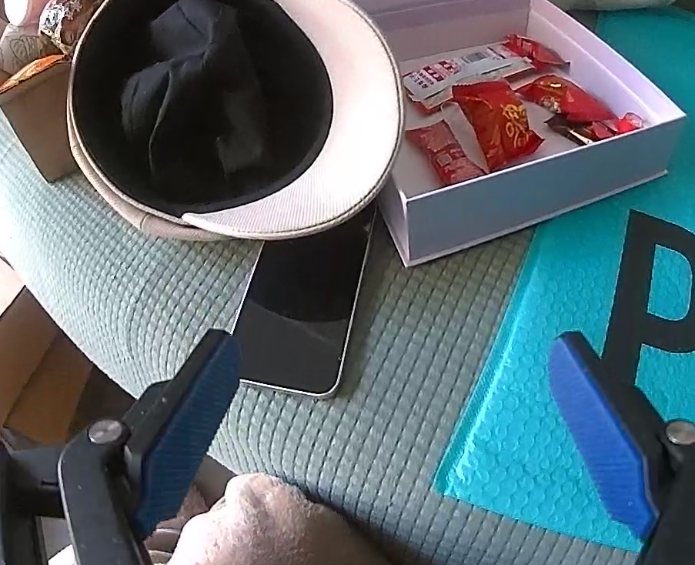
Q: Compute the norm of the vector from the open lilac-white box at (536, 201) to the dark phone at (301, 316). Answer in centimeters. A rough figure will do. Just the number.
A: 15
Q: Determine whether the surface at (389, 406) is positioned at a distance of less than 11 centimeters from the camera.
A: No
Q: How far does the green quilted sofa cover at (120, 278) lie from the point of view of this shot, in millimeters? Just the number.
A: 309
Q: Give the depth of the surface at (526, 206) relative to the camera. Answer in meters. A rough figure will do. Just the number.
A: 0.27
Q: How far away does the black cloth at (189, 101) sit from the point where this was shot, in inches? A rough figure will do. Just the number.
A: 10
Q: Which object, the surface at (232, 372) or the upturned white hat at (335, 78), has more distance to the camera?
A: upturned white hat at (335, 78)
